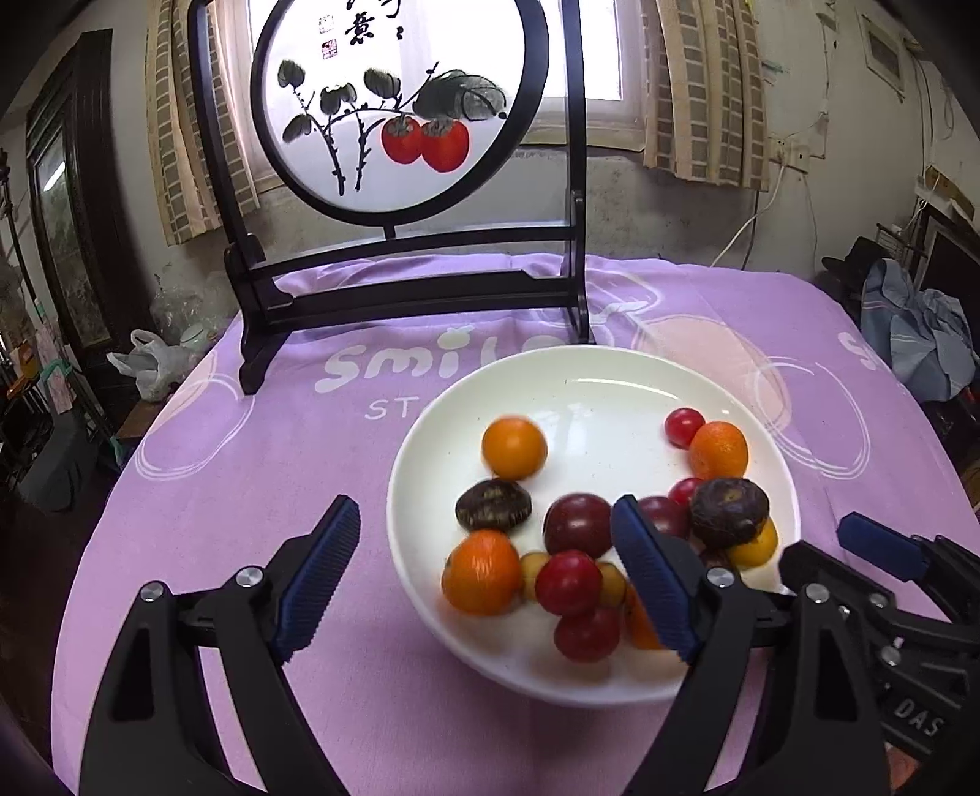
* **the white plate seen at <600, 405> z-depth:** 0.277 meters
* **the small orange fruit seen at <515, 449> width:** 0.035 meters
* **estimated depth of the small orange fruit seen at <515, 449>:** 0.206 meters
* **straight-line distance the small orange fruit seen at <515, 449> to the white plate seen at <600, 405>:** 0.103 meters
